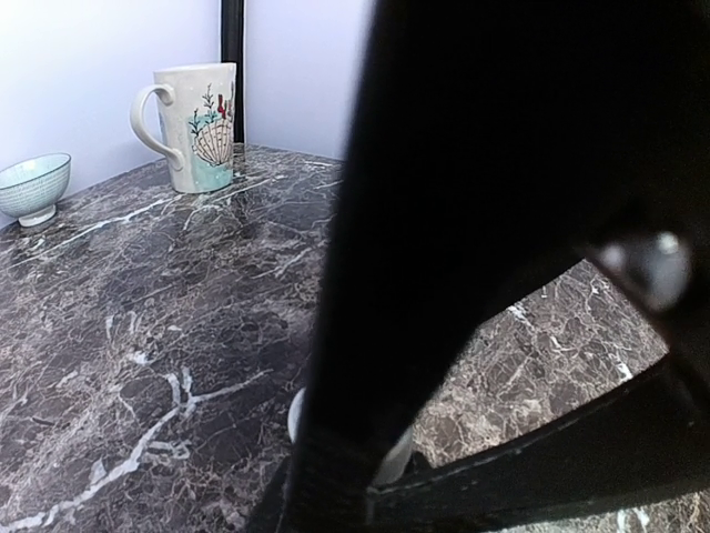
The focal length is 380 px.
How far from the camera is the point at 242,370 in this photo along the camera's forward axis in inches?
7.64

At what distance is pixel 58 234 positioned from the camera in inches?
12.09

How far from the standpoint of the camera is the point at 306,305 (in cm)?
24.3

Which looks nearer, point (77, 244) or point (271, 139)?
point (77, 244)

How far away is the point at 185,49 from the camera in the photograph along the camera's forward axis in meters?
0.512

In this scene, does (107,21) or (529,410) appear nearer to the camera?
(529,410)

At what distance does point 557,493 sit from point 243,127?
2.389 ft

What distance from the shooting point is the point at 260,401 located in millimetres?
178

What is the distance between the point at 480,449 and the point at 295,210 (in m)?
0.277

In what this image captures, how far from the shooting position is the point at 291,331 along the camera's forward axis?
222mm

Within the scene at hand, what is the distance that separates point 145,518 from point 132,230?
0.273 m

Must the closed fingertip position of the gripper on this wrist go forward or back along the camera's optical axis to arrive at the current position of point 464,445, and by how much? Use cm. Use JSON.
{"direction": "forward", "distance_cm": 6.7}

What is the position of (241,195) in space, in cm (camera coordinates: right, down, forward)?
(-11.2, -7.7, 39.4)

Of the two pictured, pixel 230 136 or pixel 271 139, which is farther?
pixel 271 139

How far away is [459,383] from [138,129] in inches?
13.37

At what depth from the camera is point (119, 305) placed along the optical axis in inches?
9.00

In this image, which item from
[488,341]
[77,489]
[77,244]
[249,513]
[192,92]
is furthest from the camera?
[192,92]

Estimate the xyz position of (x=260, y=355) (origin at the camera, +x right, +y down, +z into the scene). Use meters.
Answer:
(-0.047, 0.048, 0.204)

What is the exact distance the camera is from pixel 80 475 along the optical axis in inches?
4.95

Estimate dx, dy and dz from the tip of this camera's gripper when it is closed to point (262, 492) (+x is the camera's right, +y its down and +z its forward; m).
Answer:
(-0.037, 0.039, 0.044)

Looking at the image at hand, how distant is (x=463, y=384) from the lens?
0.630ft

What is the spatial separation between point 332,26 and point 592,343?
1.776 ft

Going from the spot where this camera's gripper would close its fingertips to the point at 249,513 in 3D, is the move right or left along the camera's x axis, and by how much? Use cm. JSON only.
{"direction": "left", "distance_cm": 2.7}

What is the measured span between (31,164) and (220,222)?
0.925 feet

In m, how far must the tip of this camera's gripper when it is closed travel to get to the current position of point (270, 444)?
0.078

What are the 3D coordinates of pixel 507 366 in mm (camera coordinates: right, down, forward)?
(94, 57, 203)

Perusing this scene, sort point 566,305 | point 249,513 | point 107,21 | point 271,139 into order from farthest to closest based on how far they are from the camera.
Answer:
point 271,139 > point 107,21 > point 566,305 > point 249,513
